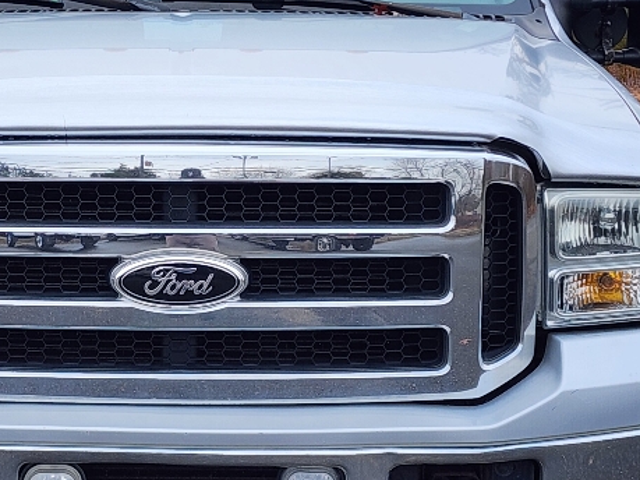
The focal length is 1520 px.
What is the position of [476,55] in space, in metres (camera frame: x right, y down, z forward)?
(0.31, -0.37, 3.06)

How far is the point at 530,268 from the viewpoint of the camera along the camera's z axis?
2.57 m

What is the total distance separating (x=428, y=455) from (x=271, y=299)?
1.17ft

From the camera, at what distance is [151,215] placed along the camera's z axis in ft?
8.04

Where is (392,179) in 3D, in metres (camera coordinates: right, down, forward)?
(0.12, -0.10, 2.46)

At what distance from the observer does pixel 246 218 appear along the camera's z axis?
97.2 inches

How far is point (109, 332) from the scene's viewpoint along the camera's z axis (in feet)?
8.18

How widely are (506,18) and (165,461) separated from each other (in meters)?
1.63

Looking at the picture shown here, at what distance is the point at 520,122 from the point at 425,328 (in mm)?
387

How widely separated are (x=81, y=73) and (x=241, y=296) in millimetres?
535

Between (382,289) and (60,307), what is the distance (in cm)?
53

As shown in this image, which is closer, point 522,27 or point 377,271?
point 377,271

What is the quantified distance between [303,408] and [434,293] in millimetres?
287

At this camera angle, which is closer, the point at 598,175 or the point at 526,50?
the point at 598,175

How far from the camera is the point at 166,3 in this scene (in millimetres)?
3539

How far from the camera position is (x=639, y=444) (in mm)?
2571

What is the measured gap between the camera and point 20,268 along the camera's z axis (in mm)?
2467

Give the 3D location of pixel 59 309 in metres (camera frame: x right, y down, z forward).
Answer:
(-0.42, 0.11, 2.45)

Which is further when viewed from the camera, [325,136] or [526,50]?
[526,50]

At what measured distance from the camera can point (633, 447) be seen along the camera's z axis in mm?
2568

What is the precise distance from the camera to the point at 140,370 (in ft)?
8.20
